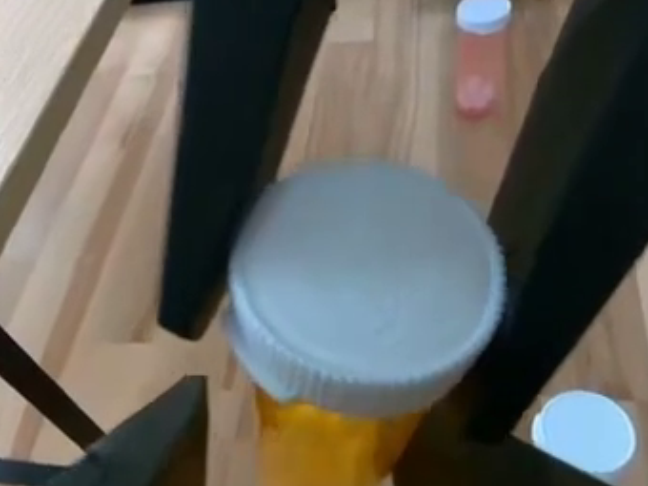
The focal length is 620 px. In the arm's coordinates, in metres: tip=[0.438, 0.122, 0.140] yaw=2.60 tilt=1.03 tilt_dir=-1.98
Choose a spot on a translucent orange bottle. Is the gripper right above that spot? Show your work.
Translucent orange bottle: at (483, 10)
Where the gripper would land: (309, 408)
Offset right in the picture ≈ 0.091 m
Offset up in the picture ≈ 0.253 m
Picture right, in the arm's axes = (cos(yaw), sin(yaw)) = (cos(2.60), sin(2.60)) = (-0.857, 0.516)
Picture up, in the arm's axes = (-sin(yaw), cos(yaw)) = (-0.516, -0.857)
Move = offset right × picture right + offset up × picture up = 0.091 × (-0.857, 0.516) + 0.253 × (-0.516, -0.857) = (-0.209, -0.170) m
Target = tip + move = (0.438, 0.122) + (-0.209, -0.170) = (0.229, -0.048) m
Length of the move = √((-0.209)² + (-0.170)²) = 0.269 m
Lined up (within 0.02 m)? 0.269 ≥ 0.02, so no
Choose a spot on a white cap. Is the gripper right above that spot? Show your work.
White cap: at (368, 269)
Where the gripper would land: (309, 408)
Offset right in the picture ≈ 0.013 m
Offset up in the picture ≈ -0.013 m (measured parallel to the ground, though from here the point appears above the landing spot)
Picture right, in the arm's axes = (cos(yaw), sin(yaw)) = (cos(2.60), sin(2.60)) = (-0.857, 0.516)
Picture up, in the arm's axes = (-sin(yaw), cos(yaw)) = (-0.516, -0.857)
Move = offset right × picture right + offset up × picture up = 0.013 × (-0.857, 0.516) + (-0.013) × (-0.516, -0.857) = (-0.004, 0.018) m
Target = tip + move = (0.438, 0.122) + (-0.004, 0.018) = (0.434, 0.140) m
Length of the move = √((-0.004)² + 0.018²) = 0.018 m
Lined up (within 0.02 m)? 0.018 < 0.02, so yes
